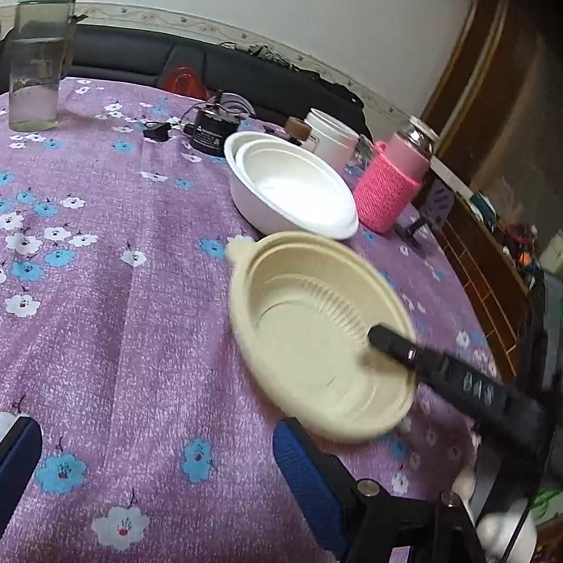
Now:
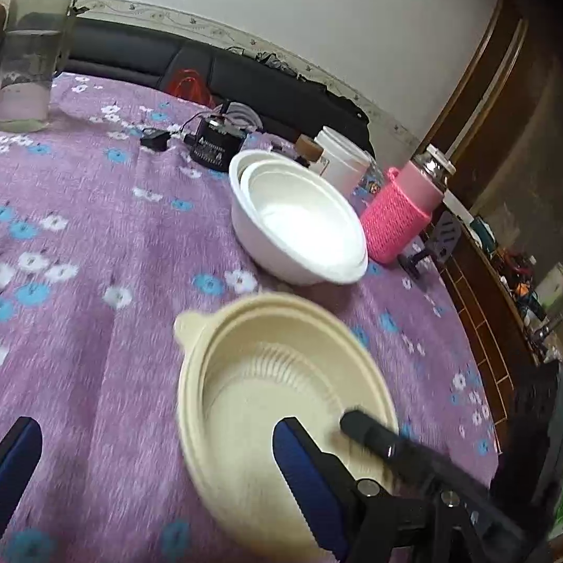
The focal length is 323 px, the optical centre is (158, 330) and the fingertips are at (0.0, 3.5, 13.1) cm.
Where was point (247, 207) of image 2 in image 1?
[244, 180]
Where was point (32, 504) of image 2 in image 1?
[63, 430]
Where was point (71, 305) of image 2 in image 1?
[93, 265]
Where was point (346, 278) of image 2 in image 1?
[341, 235]
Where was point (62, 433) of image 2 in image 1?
[91, 364]
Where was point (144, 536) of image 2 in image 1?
[167, 453]
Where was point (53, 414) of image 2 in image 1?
[82, 349]
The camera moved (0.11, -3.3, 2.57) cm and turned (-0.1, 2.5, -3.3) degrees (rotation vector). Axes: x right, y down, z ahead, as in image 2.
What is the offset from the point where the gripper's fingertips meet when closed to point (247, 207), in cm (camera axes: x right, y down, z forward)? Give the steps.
Same point in image 1: (244, 180)
Lens distortion: too large to triangulate
Depth by eye: about 21.7 cm
Right of the camera: about 6.5 cm
Down from the camera: about -9.0 cm
From the fingertips = (right, down, depth) - fingertips = (6.5, -9.0, 21.7) - (0.0, 3.5, 13.1) = (6.5, -12.5, 8.6) cm
Between the fingers? no
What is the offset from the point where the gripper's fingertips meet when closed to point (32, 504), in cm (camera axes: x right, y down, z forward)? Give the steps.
Same point in image 1: (63, 430)
Lens distortion: too large to triangulate
Depth by eye: about 12.5 cm
Right of the camera: about -5.8 cm
Down from the camera: about 8.0 cm
From the fingertips = (right, down, depth) - fingertips = (-5.8, 8.0, 12.5) - (0.0, 3.5, 13.1) = (-5.8, 4.5, -0.6) cm
Between the fingers? no
